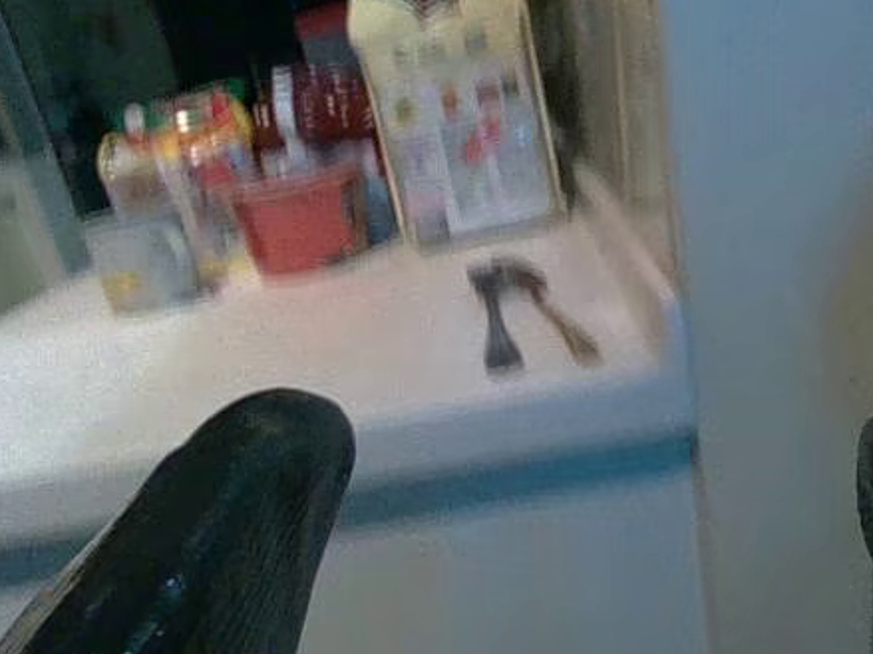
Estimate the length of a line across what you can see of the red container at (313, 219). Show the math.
Real span ≈ 10.0 cm
Edge pixels: (245, 234), (362, 210)
Span in the image = √((362 − 245)² + (234 − 210)²) = 119 px
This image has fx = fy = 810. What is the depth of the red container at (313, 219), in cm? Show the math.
Distance from the camera = focal length × real span / span in the image = 810 × 10.0 / 119 = 68.1 cm
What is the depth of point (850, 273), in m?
0.38
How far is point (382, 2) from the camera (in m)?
0.66
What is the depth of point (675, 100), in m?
0.34
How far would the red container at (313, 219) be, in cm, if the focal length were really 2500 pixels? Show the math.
Distance from the camera = focal length × real span / span in the image = 2500 × 10.0 / 119 = 210.1 cm
